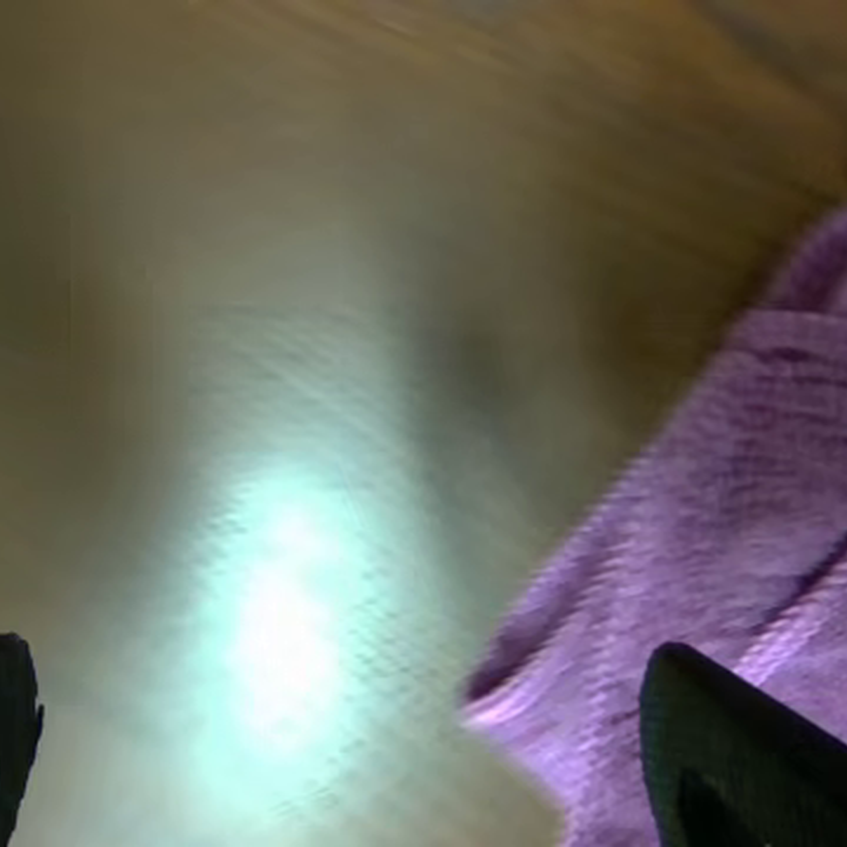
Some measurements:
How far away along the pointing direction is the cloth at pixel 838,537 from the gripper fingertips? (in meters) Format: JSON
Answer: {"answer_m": 0.044}
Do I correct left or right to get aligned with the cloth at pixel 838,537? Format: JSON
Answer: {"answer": "right"}
